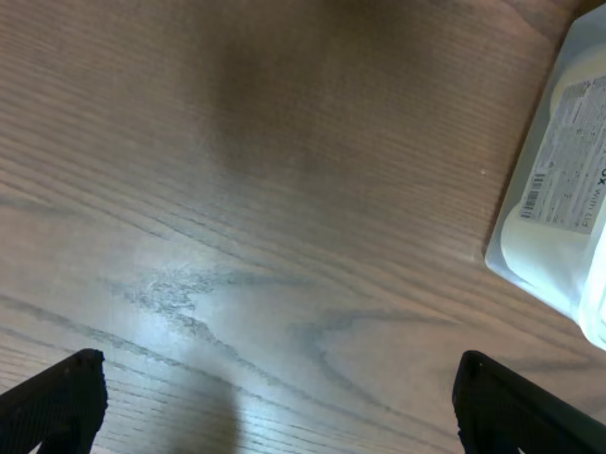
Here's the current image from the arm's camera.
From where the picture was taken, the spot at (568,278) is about 0.194 m away.
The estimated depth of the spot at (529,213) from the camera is 0.236 m.
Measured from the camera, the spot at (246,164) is 0.243 m away.
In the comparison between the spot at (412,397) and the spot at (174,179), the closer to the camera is the spot at (174,179).
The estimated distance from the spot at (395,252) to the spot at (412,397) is 0.103 m.
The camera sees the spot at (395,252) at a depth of 0.265 m.
